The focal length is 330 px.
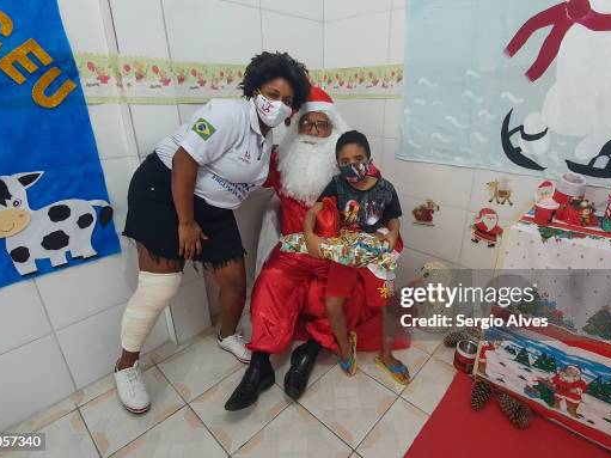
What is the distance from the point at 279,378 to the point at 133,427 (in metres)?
0.52

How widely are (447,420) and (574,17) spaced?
4.55 feet

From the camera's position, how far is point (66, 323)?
122 cm

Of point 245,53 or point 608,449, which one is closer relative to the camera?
point 608,449

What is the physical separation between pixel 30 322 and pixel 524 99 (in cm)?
186

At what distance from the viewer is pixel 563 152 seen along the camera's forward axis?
3.68 feet

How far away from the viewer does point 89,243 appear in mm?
1198

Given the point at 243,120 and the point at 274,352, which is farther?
the point at 274,352

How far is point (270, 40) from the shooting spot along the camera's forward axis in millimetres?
1526

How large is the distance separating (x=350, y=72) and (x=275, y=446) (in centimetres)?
164

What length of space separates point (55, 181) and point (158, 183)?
1.00ft

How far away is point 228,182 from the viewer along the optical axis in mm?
1171

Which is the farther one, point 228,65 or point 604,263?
point 228,65

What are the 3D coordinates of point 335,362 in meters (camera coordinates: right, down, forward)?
(0.13, 0.57, 1.41)

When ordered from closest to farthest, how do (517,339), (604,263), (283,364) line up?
(604,263)
(517,339)
(283,364)

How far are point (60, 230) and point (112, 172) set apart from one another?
9.8 inches

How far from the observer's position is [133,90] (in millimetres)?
1164

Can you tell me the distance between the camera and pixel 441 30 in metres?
1.29

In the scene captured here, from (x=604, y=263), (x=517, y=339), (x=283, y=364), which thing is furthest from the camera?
(x=283, y=364)

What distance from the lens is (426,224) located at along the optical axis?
1.61 m

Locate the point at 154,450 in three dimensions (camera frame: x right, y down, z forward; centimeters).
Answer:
(-48, 71, 109)

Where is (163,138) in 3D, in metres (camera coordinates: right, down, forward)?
(-0.53, -0.34, 1.28)

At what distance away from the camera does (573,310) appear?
98 cm
